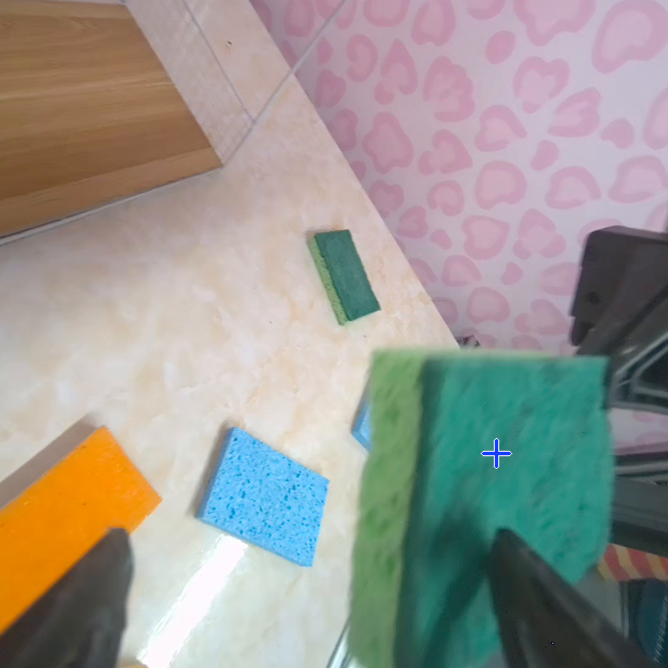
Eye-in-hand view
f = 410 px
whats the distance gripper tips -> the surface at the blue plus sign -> 2.0 inches
